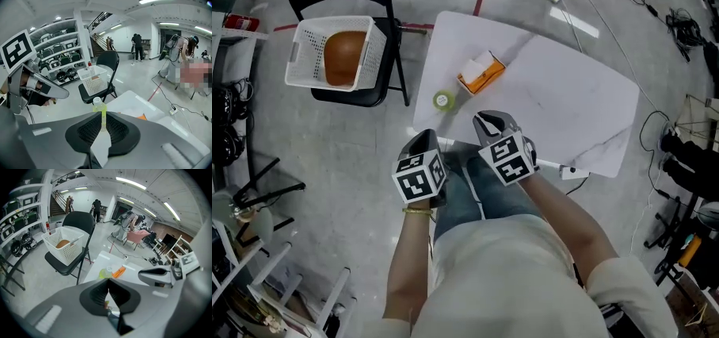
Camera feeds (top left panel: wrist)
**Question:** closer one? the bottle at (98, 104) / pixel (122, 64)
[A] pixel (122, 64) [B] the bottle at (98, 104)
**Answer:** B

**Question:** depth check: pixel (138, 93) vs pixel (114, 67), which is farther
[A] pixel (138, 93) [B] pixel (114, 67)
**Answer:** A

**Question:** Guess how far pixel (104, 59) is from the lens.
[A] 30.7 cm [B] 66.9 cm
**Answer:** B

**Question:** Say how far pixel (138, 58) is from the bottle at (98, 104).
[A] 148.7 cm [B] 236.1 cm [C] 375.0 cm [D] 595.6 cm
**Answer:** C

